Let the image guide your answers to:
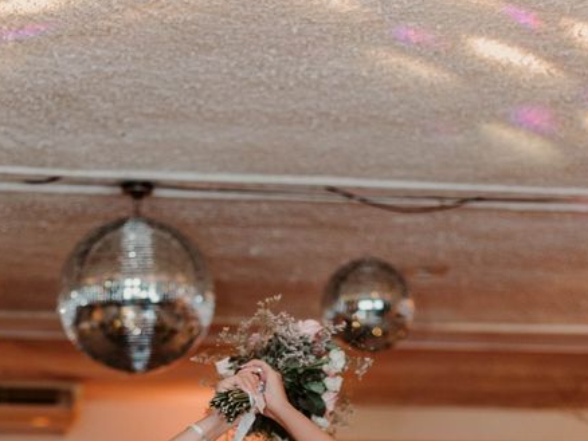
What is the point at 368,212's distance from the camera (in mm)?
4417

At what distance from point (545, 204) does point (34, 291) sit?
197 centimetres

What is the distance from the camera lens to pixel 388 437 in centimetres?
751

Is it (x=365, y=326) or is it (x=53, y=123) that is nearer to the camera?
(x=53, y=123)

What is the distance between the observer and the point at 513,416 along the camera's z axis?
7.55 metres

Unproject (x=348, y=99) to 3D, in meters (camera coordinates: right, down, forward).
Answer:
(0.12, -0.26, 3.42)

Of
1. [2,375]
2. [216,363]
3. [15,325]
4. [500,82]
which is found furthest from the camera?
[2,375]

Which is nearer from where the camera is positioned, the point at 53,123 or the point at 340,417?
the point at 340,417

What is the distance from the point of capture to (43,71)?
3215 mm

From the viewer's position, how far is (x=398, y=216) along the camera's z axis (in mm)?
4466

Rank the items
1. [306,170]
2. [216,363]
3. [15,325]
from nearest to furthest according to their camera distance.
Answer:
[216,363]
[306,170]
[15,325]

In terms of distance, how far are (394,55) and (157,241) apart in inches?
36.2

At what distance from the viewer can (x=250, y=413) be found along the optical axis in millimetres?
2564

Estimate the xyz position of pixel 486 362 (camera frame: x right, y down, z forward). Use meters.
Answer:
(0.83, 0.61, 6.83)

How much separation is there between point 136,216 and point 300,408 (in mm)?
1455

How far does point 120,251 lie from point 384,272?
0.87 meters

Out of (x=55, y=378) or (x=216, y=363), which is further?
(x=55, y=378)

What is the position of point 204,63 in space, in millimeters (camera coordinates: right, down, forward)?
(-180, -317, 3182)

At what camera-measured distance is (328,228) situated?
4.60 meters

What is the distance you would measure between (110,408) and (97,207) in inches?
148

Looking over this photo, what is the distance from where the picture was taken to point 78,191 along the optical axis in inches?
164

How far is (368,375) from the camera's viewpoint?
6886 mm

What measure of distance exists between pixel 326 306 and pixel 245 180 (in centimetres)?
48
